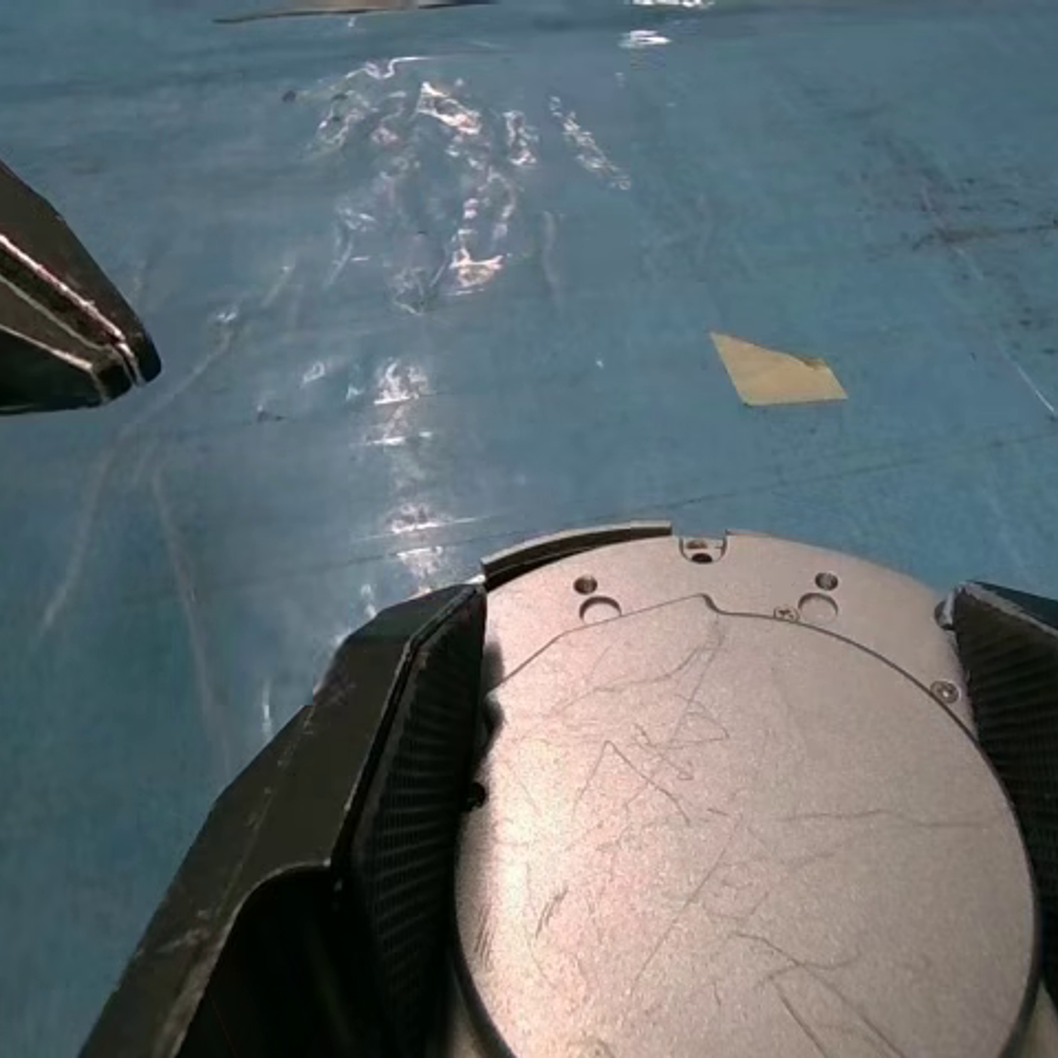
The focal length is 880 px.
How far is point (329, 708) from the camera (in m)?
0.075
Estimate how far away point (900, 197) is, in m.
0.262
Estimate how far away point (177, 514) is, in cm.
17.1
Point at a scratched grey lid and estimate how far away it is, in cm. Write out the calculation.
Pixel: (746, 843)
Endpoints: (488, 796), (1003, 796)
Size in pixels = 1003 - 488 = 515 px
Physical size ~ 5.0 cm
Depth = focal length * physical size / size in pixels = 880 * 5.0 / 515 = 8.5 cm
